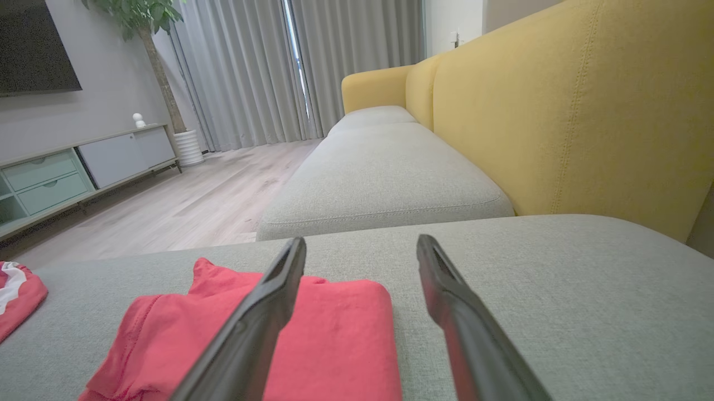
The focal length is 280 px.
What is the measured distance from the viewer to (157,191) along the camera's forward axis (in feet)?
7.420

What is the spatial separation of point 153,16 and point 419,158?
3.154m

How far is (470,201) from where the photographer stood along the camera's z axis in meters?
0.543

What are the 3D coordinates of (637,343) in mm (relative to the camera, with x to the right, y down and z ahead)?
(203, 88, 189)

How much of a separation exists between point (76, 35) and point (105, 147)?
3.432 feet

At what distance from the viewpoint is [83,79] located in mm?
2127

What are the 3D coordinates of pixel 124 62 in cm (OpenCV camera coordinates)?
(-222.2, -153.7, 251.6)

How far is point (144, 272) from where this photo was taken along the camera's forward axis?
1.245ft

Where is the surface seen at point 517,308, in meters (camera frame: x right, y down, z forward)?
(0.137, 0.073, 0.232)

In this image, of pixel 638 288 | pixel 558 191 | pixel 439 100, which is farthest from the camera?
pixel 439 100

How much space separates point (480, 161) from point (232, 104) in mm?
3514

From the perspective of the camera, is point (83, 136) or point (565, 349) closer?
point (565, 349)

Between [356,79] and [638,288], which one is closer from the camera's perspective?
[638,288]

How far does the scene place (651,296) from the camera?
8.92 inches

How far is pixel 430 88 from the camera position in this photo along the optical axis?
1449 millimetres

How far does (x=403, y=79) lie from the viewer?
242.8 cm

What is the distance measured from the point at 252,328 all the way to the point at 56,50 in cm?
308.8

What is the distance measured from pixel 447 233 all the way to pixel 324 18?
138.31 inches

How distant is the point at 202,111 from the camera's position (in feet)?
11.369

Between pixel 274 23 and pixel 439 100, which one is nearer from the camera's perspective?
pixel 439 100

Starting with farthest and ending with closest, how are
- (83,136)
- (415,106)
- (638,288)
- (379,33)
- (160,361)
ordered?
(379,33) > (83,136) > (415,106) > (638,288) > (160,361)

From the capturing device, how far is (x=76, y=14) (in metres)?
2.054

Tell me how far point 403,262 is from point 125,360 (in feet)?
0.831
